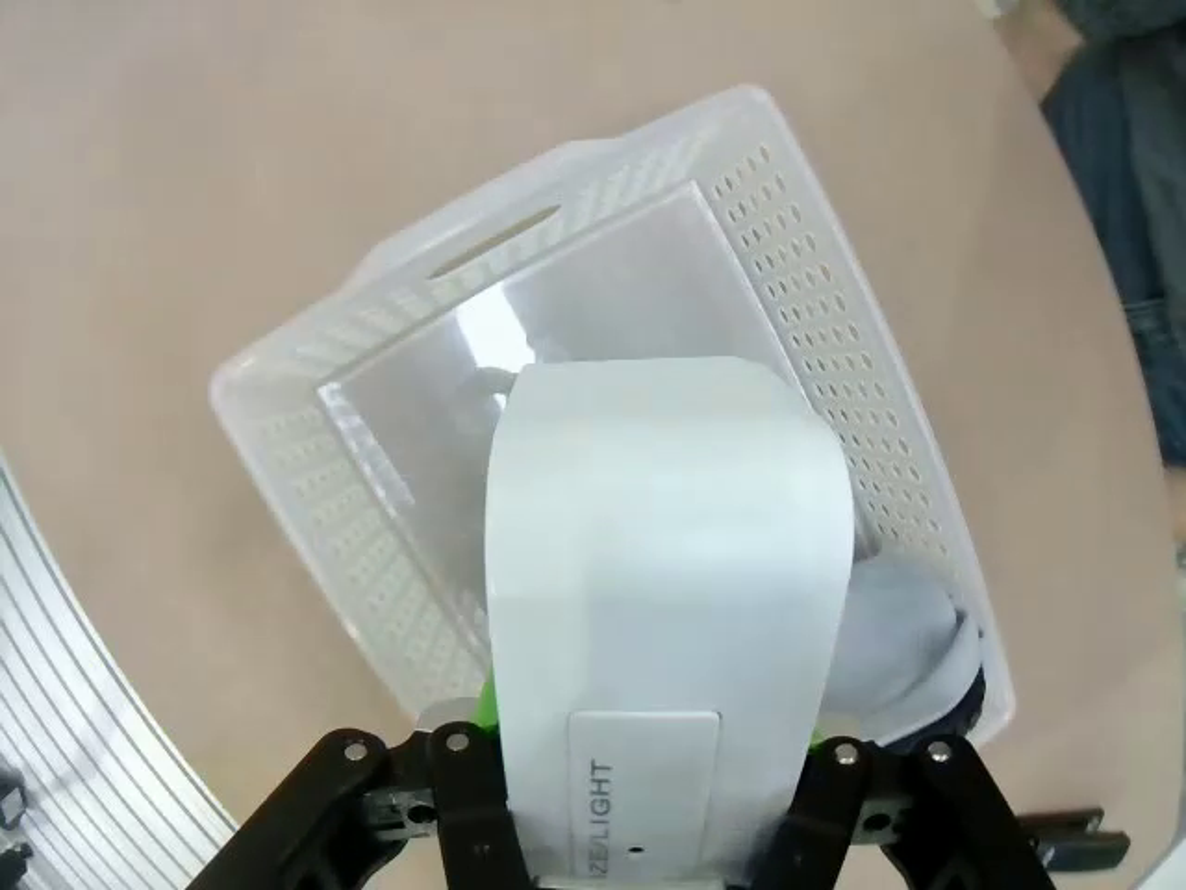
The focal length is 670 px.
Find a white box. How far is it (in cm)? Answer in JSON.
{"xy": [668, 538], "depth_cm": 7.4}
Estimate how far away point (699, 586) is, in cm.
7.4
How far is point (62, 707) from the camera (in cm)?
40.0
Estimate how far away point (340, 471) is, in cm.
25.8
